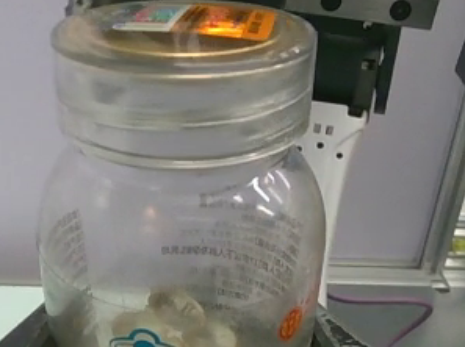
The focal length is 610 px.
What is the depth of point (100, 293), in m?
0.098
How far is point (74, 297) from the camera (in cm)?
10.2
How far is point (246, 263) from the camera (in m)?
0.097
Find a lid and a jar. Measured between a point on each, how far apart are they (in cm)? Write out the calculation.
Lid: pixel (183, 83), depth ≈ 8.2 cm
Jar: pixel (180, 243), depth ≈ 9.3 cm
Offset in the image plane ≈ 2.2 cm
Depth offset = 9.3 - 8.2 = 1.1 cm
Total distance = √(offset in the image plane² + depth offset²) = √(2.2² + 1.1²) = 2.5 cm
